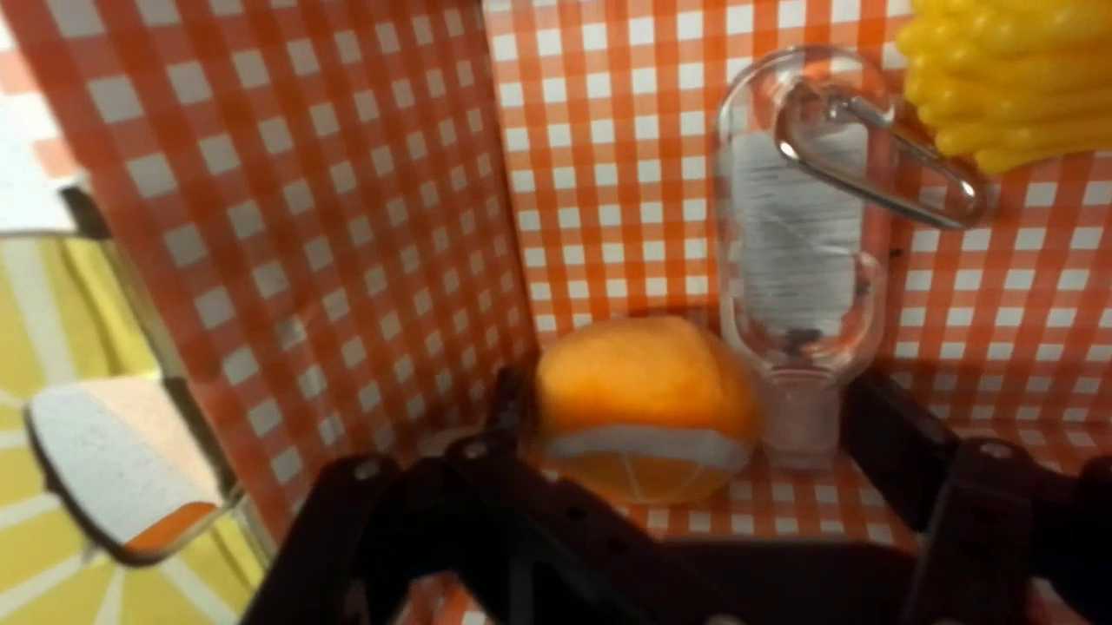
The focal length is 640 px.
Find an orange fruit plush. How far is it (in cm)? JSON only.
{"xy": [644, 381], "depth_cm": 15.0}
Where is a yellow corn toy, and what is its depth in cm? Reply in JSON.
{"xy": [1013, 83], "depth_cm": 11.0}
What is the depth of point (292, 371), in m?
0.112
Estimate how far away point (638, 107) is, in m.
0.151
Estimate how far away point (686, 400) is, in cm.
14.8
